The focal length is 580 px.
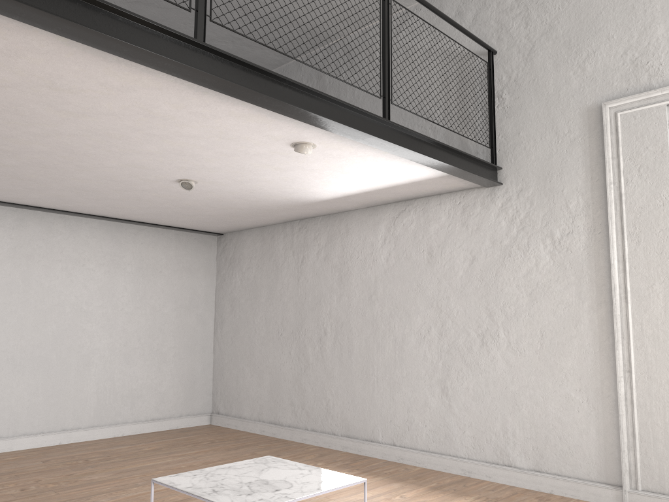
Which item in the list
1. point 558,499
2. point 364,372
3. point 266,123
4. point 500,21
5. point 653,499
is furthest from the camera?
point 364,372

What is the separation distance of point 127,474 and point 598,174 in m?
4.50

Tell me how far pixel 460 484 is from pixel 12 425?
4.39m

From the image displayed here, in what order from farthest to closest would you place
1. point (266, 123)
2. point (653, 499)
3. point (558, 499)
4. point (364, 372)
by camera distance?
1. point (364, 372)
2. point (558, 499)
3. point (653, 499)
4. point (266, 123)

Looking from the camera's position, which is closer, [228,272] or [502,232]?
[502,232]

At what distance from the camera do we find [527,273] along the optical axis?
15.4 ft

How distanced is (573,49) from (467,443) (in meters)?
3.34

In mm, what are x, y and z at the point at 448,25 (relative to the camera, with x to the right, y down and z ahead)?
(1077, -2174, 5474)

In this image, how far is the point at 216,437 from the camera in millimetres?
6536

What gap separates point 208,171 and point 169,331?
318cm

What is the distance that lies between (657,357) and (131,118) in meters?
3.79

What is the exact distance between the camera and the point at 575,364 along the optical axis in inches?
172

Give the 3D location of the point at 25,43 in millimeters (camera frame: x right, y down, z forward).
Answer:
(-1357, -932, 2541)

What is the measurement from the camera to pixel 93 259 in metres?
6.54

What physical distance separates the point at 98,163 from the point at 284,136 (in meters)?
1.60

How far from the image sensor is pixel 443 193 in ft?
17.4

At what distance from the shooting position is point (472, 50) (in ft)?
17.3

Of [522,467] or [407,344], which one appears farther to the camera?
[407,344]

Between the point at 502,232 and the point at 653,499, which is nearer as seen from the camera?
the point at 653,499

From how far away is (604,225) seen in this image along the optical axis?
14.2 feet

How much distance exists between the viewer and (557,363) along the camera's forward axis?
446cm

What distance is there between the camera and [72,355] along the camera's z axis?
6.28 metres

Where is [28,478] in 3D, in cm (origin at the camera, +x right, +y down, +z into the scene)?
(-249, 181, 472)
